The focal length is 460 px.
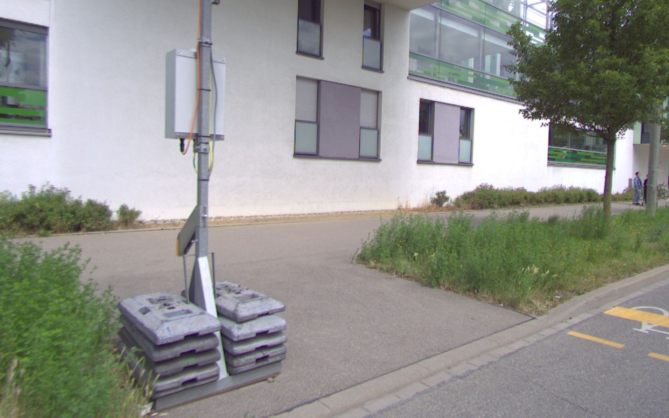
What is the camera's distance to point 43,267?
20.2ft

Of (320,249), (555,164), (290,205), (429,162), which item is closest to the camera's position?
(320,249)

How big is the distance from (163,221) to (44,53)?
4.19m

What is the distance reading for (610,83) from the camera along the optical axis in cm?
929

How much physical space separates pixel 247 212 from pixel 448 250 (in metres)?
6.77

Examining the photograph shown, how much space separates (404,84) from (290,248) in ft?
32.1

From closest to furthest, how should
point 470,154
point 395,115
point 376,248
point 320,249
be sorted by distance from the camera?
point 376,248 < point 320,249 < point 395,115 < point 470,154

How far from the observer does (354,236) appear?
9763 mm

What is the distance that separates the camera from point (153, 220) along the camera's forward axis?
1088cm

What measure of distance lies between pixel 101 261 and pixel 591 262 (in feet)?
24.2

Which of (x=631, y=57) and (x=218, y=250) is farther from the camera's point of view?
(x=631, y=57)

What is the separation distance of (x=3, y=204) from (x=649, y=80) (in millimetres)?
12465

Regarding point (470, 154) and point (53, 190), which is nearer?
point (53, 190)

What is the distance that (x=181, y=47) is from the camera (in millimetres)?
3175

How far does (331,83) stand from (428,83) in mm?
4613

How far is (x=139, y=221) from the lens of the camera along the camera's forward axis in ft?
33.9

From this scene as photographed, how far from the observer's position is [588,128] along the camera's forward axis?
1085cm

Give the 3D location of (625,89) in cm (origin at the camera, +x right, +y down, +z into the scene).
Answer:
(578, -228, 908)

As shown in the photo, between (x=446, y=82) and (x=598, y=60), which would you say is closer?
(x=598, y=60)

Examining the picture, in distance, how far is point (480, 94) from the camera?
62.4 ft

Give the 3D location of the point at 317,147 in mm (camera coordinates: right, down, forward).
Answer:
(-510, -1779, 13905)

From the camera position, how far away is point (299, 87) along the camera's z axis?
13.4m

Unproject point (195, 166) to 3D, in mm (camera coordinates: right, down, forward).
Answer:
(-3446, -1008, 11456)
